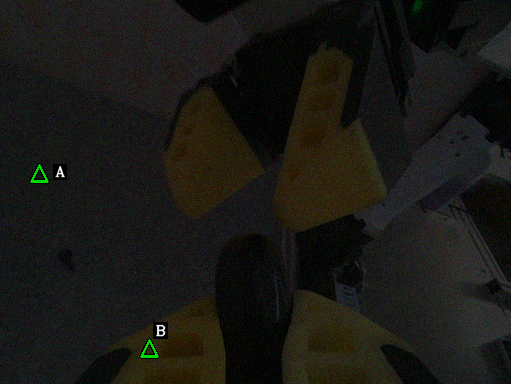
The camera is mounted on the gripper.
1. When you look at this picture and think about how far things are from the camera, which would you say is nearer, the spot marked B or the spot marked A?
spot marked B
